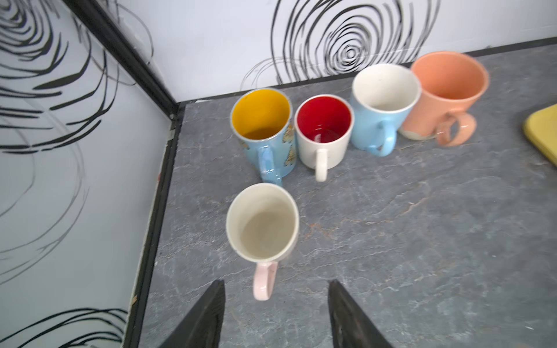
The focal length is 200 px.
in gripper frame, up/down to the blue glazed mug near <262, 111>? 38 mm up
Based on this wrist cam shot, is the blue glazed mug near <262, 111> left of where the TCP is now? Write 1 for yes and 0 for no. 1
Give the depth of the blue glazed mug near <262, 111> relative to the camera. 293 mm
